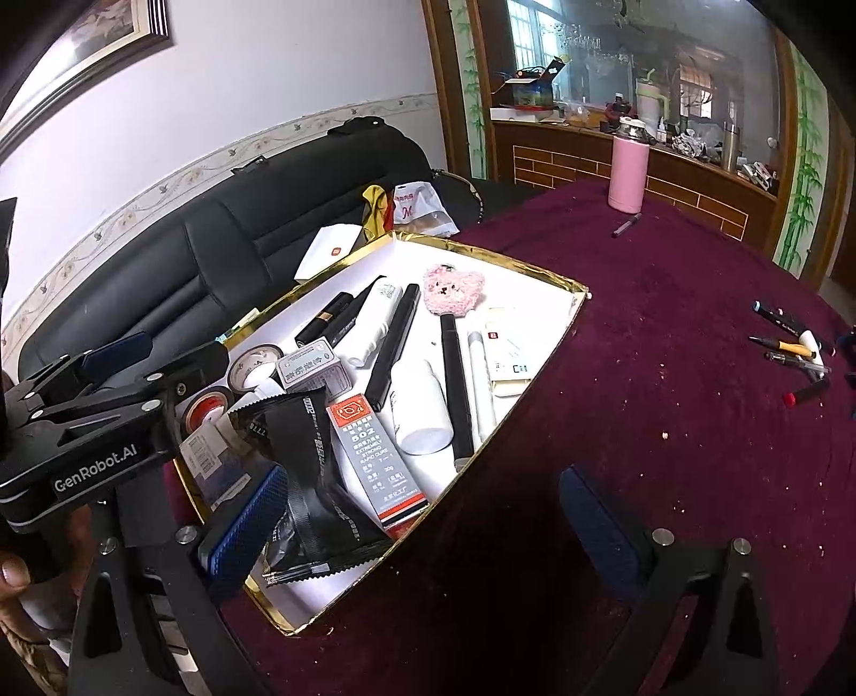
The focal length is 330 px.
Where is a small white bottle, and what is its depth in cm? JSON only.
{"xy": [420, 416], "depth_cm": 19.3}
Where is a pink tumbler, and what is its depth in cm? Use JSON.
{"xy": [631, 146], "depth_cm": 37.0}
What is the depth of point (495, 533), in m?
0.173
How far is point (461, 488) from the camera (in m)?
0.190
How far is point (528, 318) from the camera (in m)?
0.284
